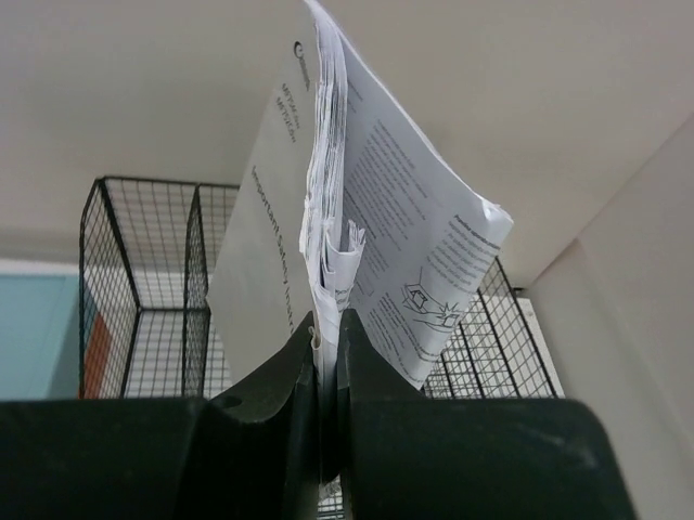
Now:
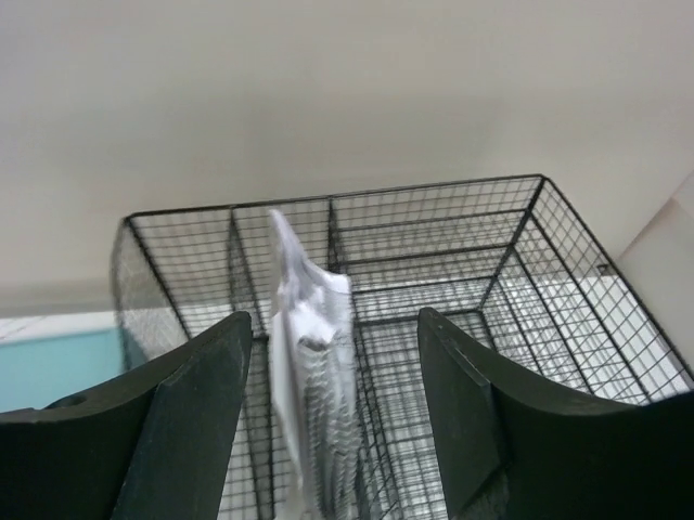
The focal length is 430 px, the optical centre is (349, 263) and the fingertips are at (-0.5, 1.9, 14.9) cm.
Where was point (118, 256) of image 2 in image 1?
[88, 212]
